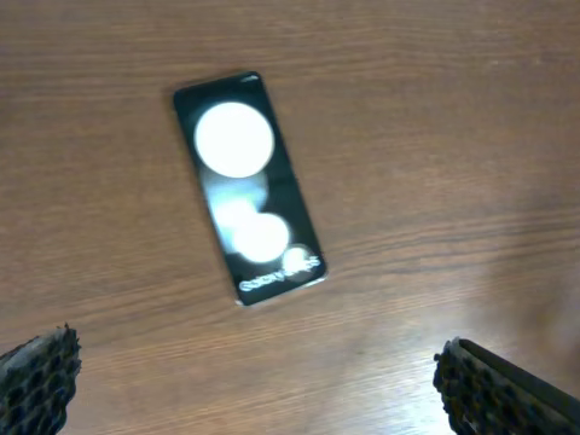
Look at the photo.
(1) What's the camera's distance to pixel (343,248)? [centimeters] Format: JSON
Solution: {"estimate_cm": 30.3}
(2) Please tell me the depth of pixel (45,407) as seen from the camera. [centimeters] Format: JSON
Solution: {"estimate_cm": 8.0}
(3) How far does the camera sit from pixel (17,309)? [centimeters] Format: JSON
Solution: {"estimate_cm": 24.3}
